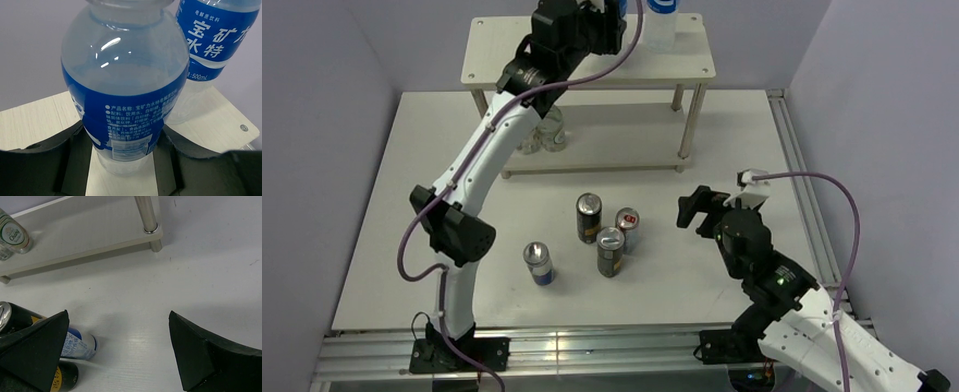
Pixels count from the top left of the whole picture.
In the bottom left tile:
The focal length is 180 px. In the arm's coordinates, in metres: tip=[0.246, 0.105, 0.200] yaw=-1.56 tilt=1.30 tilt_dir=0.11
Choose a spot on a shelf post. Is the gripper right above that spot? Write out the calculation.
Shelf post: pixel (145, 211)
Spot straight below the gripper: (160, 344)
Gap right in the image ≈ 0.012 m (as if seen from straight overhead; perspective puts the point's pixel left of the landing spot)
Gap up in the image ≈ 0.204 m
Image right, in the arm's axes = (cos(yaw), sin(yaw)) = (cos(-1.56), sin(-1.56)) = (0.011, -1.000)
Image up, in the arm's axes = (-sin(yaw), cos(yaw)) = (1.000, 0.011)
Move = gap right × image right + gap up × image up = 0.012 × (0.011, -1.000) + 0.204 × (1.000, 0.011) = (0.204, -0.010) m
Goal = tip + move = (0.246, 0.105) + (0.204, -0.010) = (0.450, 0.095) m
Distance to move = √(0.204² + (-0.010)²) = 0.204 m
Lined up (within 0.02 m)? 0.204 ≥ 0.02, so no
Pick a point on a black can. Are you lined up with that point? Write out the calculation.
Black can: pixel (4, 318)
Spot straight below the gripper: (160, 344)
Gap right in the image ≈ -0.209 m
Gap up in the image ≈ 0.030 m
Image right, in the arm's axes = (cos(yaw), sin(yaw)) = (cos(-1.56), sin(-1.56)) = (0.011, -1.000)
Image up, in the arm's axes = (-sin(yaw), cos(yaw)) = (1.000, 0.011)
Move = gap right × image right + gap up × image up = -0.209 × (0.011, -1.000) + 0.030 × (1.000, 0.011) = (0.028, 0.209) m
Goal = tip + move = (0.246, 0.105) + (0.028, 0.209) = (0.274, 0.314) m
Distance to move = √(0.028² + 0.209²) = 0.211 m
Lined up (within 0.02 m)? 0.211 ≥ 0.02, so no
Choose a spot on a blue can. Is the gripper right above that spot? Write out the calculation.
Blue can: pixel (80, 344)
Spot straight below the gripper: (160, 344)
Gap right in the image ≈ -0.122 m
Gap up in the image ≈ -0.004 m
Image right, in the arm's axes = (cos(yaw), sin(yaw)) = (cos(-1.56), sin(-1.56)) = (0.011, -1.000)
Image up, in the arm's axes = (-sin(yaw), cos(yaw)) = (1.000, 0.011)
Move = gap right × image right + gap up × image up = -0.122 × (0.011, -1.000) + (-0.004) × (1.000, 0.011) = (-0.005, 0.122) m
Goal = tip + move = (0.246, 0.105) + (-0.005, 0.122) = (0.241, 0.227) m
Distance to move = √((-0.005)² + 0.122²) = 0.122 m
Lined up (within 0.02 m)? 0.122 ≥ 0.02, so no
